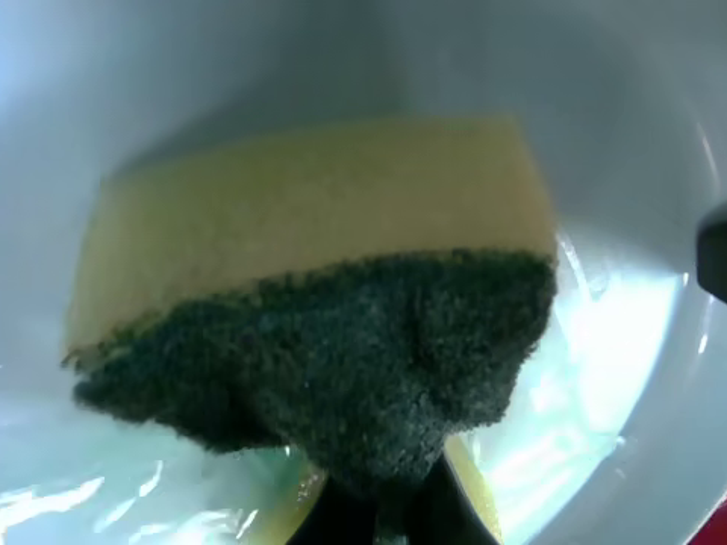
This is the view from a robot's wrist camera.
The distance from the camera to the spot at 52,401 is 8.2 centimetres.
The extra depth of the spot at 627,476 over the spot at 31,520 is 3.8 centimetres.
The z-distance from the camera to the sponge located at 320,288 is 6.9 centimetres.
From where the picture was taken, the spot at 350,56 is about 7.0 centimetres away.
